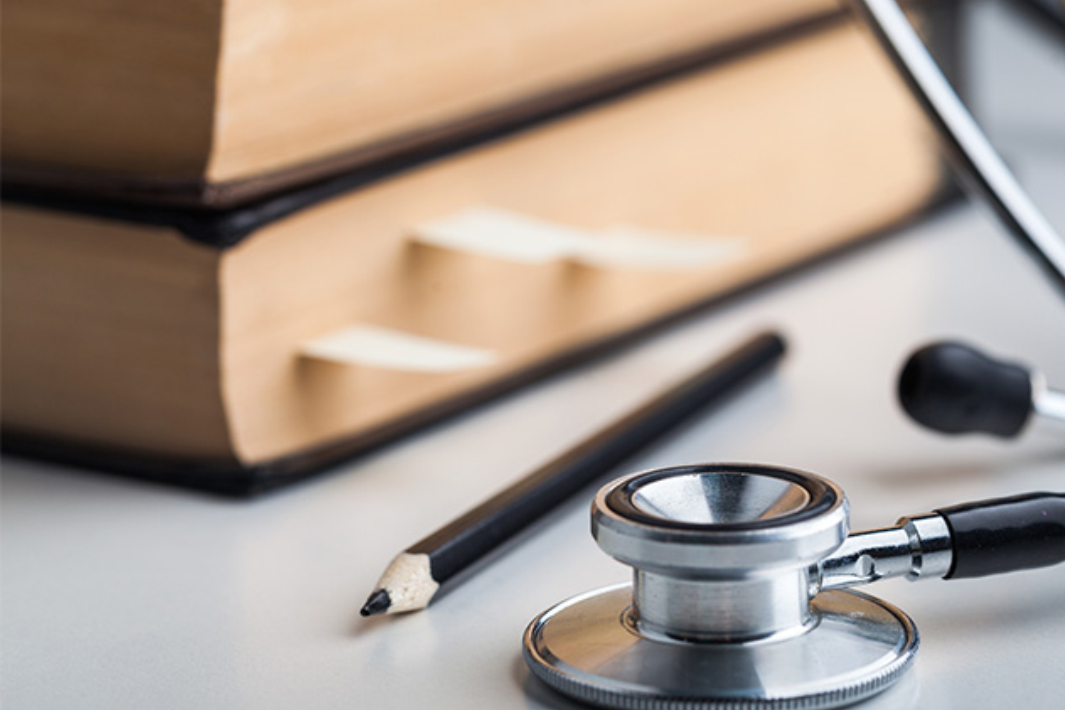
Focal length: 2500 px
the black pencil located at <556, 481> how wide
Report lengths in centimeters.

0.6

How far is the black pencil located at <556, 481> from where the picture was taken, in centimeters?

37.2

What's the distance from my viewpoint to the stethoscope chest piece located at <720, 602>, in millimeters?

309

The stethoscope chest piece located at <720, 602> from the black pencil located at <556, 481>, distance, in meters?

0.068

